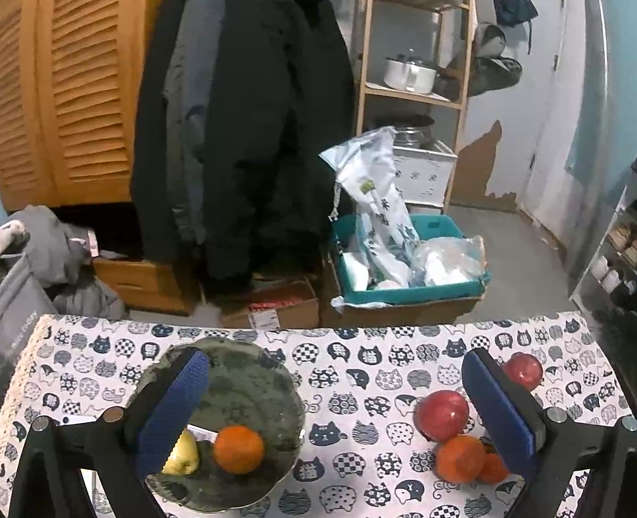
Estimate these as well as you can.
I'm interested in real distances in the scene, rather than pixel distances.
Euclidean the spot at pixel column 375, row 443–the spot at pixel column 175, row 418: 34 centimeters
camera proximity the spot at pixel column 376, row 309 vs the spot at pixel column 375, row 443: the spot at pixel column 375, row 443
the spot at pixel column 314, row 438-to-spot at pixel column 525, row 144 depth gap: 114 centimeters
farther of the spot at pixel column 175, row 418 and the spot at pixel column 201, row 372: the spot at pixel column 201, row 372
